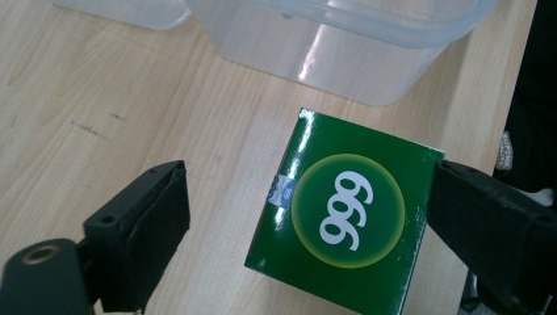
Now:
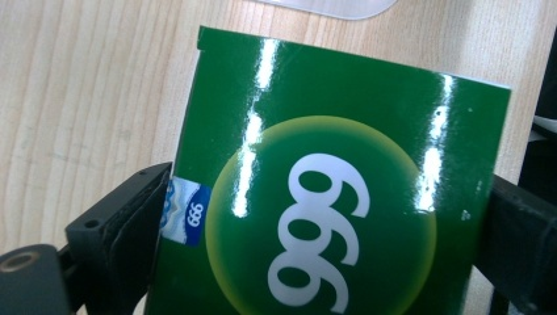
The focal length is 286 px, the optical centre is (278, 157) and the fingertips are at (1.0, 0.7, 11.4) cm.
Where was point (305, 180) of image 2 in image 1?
[343, 182]
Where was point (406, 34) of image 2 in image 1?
[407, 118]
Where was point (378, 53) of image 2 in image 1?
[389, 127]
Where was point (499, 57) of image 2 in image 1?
[468, 139]
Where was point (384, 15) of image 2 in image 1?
[394, 105]
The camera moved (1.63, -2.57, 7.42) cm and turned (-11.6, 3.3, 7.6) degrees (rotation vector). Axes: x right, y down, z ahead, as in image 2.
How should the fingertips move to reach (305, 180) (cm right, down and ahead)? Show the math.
Same point in image 1: (343, 182)
Lens distortion: small
With the camera's turn undone = (343, 182) rotated by (11.6, -3.3, -7.6) degrees = (325, 116)
Disparity in y = 116 - 180 = -64 px
Pixels from centre = 116 - 157 = -41 px
Depth = (focal length · move down - pixels from centre · move ahead) / disparity = (286 · (-2.57) - (-41) · 7.42) / (-64) = (-735.02 - (-304.22)) / (-64) = -430.8 / (-64) = 6.7 cm
Right of the camera = (x - centre x) · depth / focal length = (305 - 278) · 6.7 / 286 = 0.6 cm
Down from the camera = (y - centre y) · depth / focal length = (180 - 157) · 6.7 / 286 = 0.5 cm
Offset = (right, down, depth) - fingertips = (0.6, 0.5, 6.7) - (1.0, 0.7, 11.4) = (-0.4, -0.2, -4.7) cm
Is that point where the fingertips would close? maybe
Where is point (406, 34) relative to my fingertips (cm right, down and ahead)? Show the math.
Same point in image 1: (407, 118)
Lens distortion: small
With the camera's turn undone = (407, 118) rotated by (11.6, -3.3, -7.6) degrees = (384, 42)
Disparity in x = 384 - 406 = -22 px
Pixels from centre = 384 - 278 = 106 px
Depth = (focal length · move right - pixels from centre · move ahead) / disparity = (286 · 1.63 - 106 · 7.42) / (-22) = (466.18 - 786.52) / (-22) = -320.34 / (-22) = 14.6 cm
Right of the camera = (x - centre x) · depth / focal length = (406 - 278) · 14.6 / 286 = 6.5 cm
Down from the camera = (y - centre y) · depth / focal length = (34 - 157) · 14.6 / 286 = -6.3 cm
Offset = (right, down, depth) - fingertips = (6.5, -6.3, 14.6) - (1.0, 0.7, 11.4) = (5.5, -7.0, 3.2) cm
Is that point where the fingertips would close? no
